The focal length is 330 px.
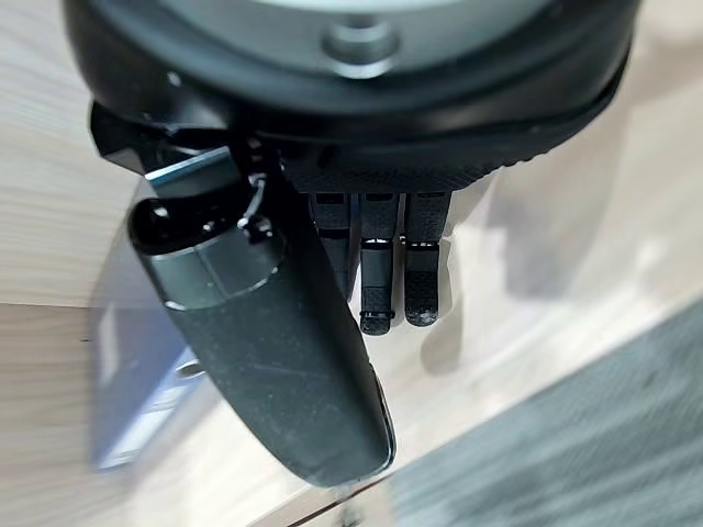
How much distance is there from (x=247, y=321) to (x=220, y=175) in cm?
2.4

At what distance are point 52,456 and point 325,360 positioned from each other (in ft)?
1.37

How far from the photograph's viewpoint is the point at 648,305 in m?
0.10

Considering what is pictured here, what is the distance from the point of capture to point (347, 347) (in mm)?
66

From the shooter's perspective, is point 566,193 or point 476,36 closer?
point 476,36

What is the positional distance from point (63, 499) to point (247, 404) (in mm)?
395

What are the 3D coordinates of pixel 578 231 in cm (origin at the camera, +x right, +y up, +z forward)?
(7.5, 1.4, 11.0)

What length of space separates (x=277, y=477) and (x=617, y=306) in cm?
20.5

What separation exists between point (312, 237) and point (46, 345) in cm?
46.7

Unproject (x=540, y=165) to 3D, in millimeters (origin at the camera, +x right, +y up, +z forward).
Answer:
(67, 38, 118)

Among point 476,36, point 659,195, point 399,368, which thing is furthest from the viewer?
point 399,368

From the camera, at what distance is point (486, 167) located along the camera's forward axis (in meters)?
0.07

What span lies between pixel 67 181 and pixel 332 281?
344 millimetres

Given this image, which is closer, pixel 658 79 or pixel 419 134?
pixel 419 134

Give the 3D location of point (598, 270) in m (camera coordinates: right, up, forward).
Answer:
(0.079, 0.001, 0.107)

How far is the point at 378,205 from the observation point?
126 mm

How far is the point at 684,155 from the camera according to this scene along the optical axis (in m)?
0.10

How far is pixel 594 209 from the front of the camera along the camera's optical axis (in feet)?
0.35

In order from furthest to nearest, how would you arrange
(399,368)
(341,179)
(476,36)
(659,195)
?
1. (399,368)
2. (659,195)
3. (341,179)
4. (476,36)

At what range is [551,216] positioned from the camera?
4.53 inches

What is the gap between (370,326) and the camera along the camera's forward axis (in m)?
0.15

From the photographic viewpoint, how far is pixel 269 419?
0.226ft

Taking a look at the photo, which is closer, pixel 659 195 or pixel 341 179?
pixel 341 179
